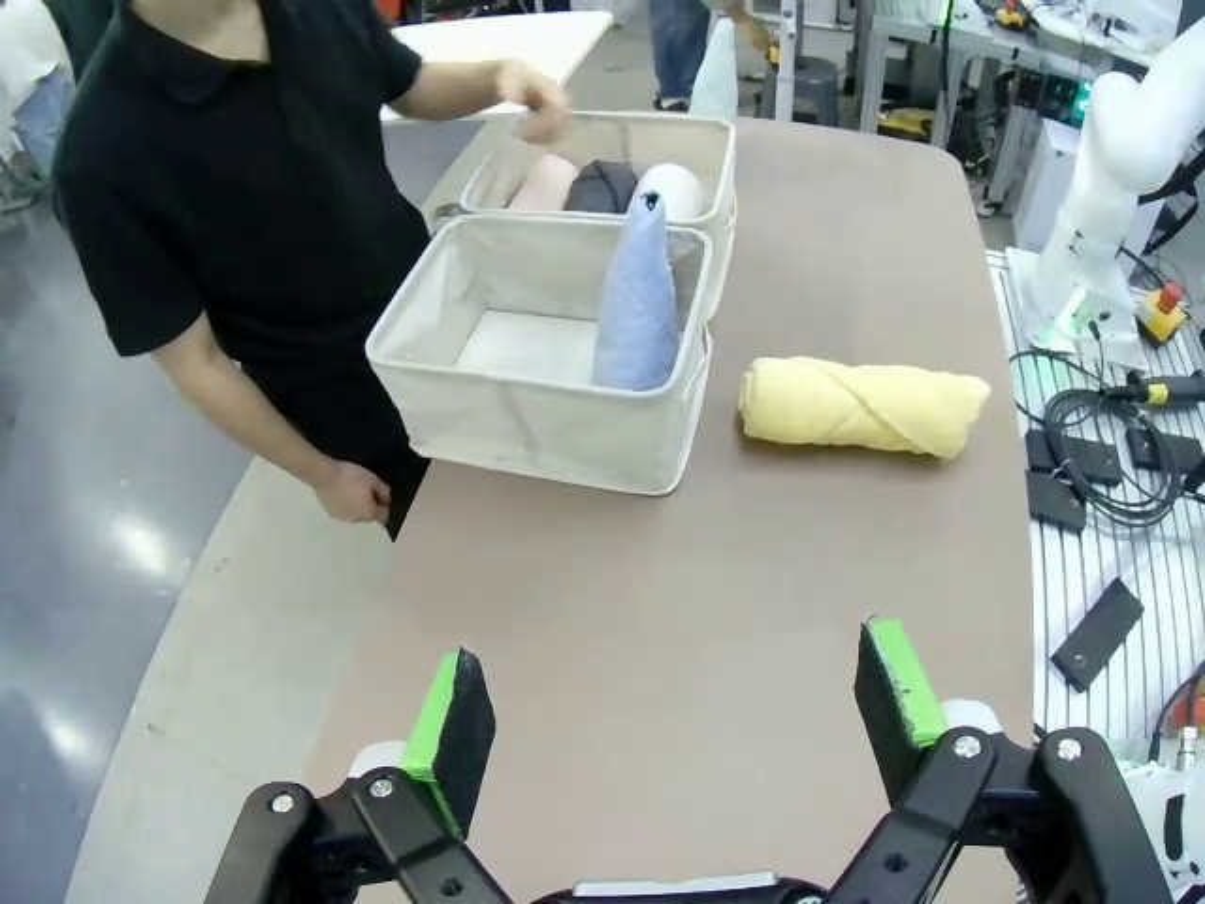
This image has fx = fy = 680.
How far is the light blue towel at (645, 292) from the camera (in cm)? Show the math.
Actual span ~ 6.2 cm
Edge pixels: (605, 287), (674, 296)
Span in the image = sqrt((674 - 605)**2 + (296 - 287)**2) = 70 px
Depth = focal length * actual span / span in the image = 680 * 6.2 / 70 = 60.2 cm
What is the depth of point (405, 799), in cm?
9.0
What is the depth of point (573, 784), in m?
0.49
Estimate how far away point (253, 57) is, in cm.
50.2
